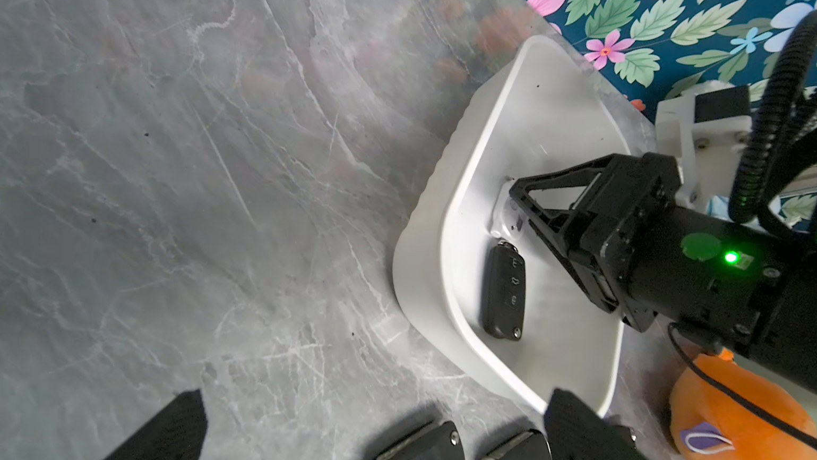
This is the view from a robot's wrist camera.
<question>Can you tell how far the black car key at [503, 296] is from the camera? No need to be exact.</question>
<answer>0.26 m.</answer>
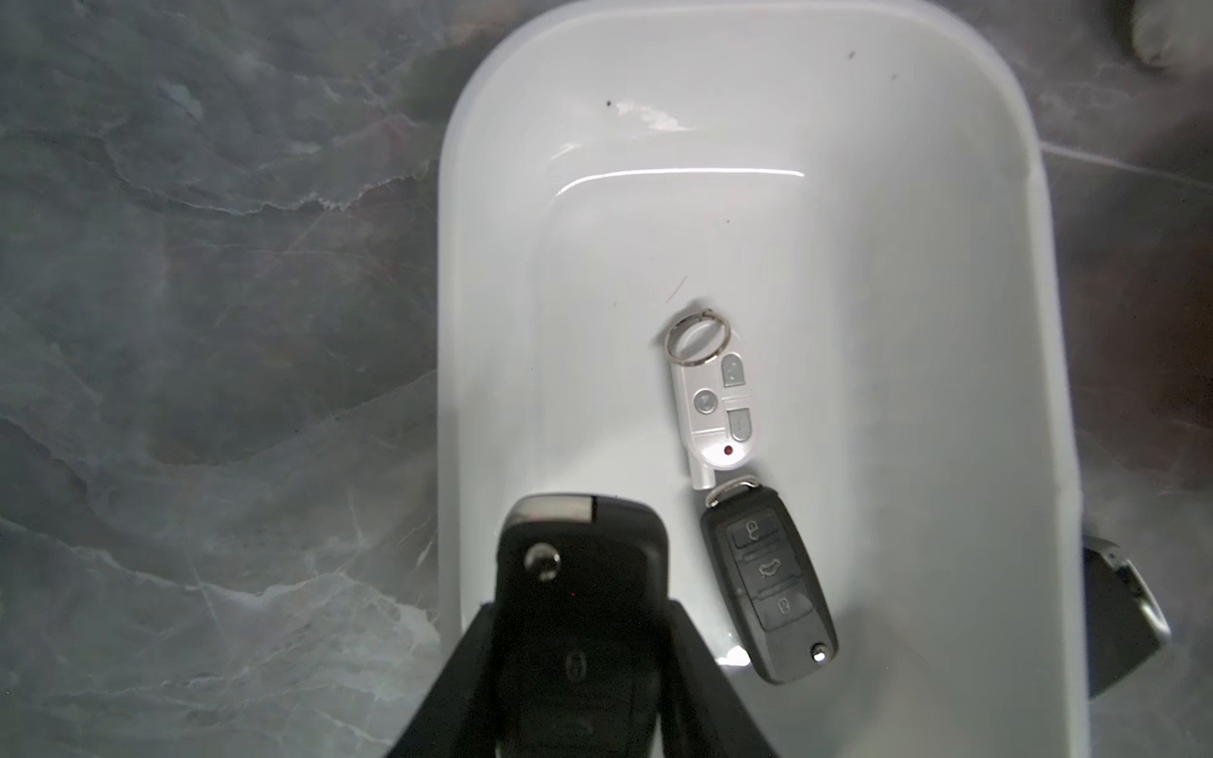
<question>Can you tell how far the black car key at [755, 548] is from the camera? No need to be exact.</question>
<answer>0.16 m.</answer>
